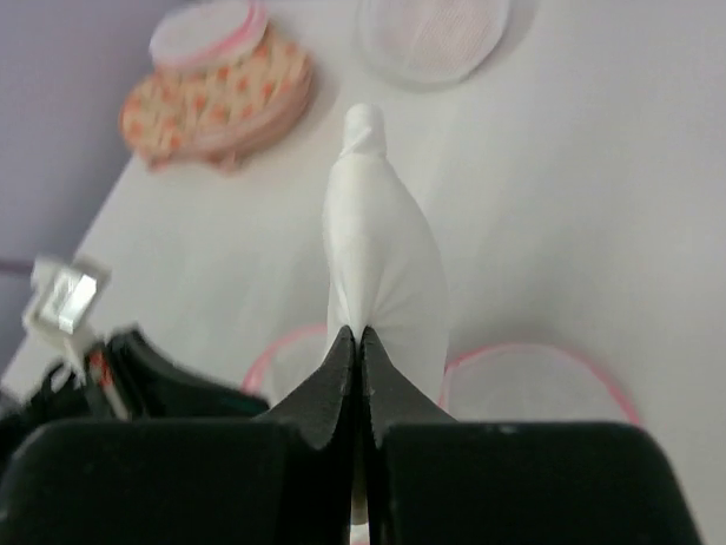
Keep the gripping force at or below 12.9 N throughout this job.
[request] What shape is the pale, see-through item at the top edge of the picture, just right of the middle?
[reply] It looks round, with its top cut off by the edge of the picture.
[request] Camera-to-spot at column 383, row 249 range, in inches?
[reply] 6.4 in
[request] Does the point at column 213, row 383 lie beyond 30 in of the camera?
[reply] No
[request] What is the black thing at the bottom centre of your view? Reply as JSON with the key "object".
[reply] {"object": "gripper"}
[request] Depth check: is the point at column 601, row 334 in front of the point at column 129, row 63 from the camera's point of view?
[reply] Yes
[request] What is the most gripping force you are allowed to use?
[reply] The gripping force may be at most 12.9 N.
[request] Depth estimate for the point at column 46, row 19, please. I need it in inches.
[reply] 24.8 in
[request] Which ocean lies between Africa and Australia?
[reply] The Indian Ocean
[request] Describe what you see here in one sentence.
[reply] A black gripper holds a thin white piece of material above a pale surface, with pink-edged translucent items and a patterned item at the upper left, all rather blurry.
